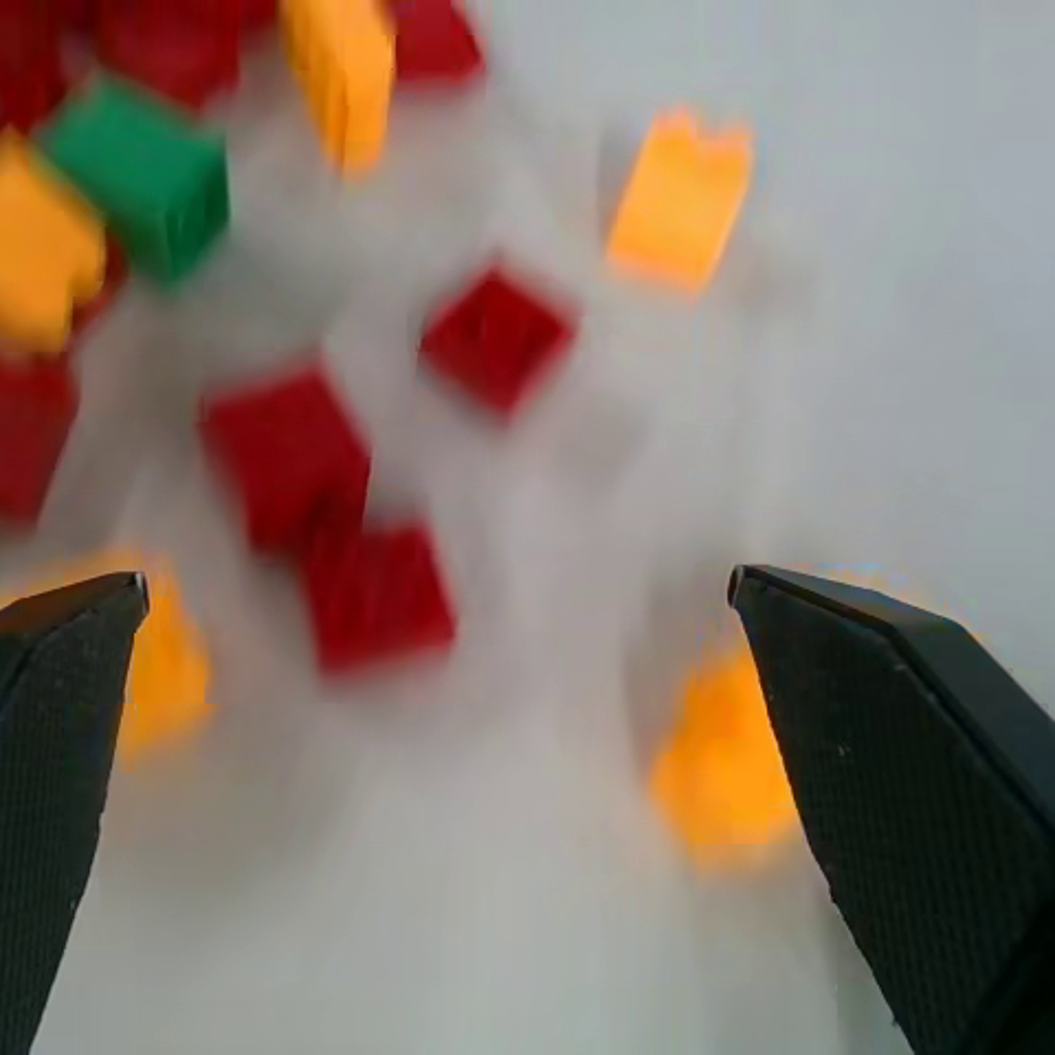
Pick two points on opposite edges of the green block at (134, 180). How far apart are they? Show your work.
Physical size ~ 3.1 cm
Edges: (99, 210), (198, 129)
Size in the image = sqrt((198 - 99)**2 + (210 - 129)**2) = 128 px
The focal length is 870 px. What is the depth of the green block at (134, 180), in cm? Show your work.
Depth = focal length * physical size / size in the image = 870 * 3.1 / 128 = 21.1 cm
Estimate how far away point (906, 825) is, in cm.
7.1
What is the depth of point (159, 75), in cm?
23.1
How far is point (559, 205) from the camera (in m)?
0.25
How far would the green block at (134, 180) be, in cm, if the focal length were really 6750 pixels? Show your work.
Depth = focal length * physical size / size in the image = 6750 * 3.1 / 128 = 163.5 cm
